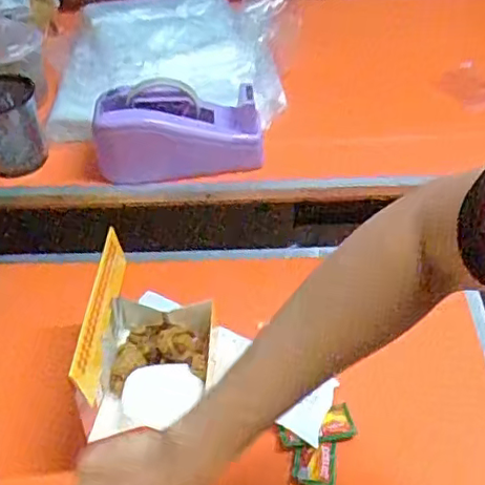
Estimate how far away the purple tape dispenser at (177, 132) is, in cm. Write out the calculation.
Edges: (92, 141), (261, 120)
True size ~ 20.1 cm
Size in the image = sqrt((261 - 92)**2 + (141 - 120)**2) = 170 px
Focal length ~ 650 px
Distance from the camera = focal length * true size / size in the image = 650 * 20.1 / 170 = 76.9 cm
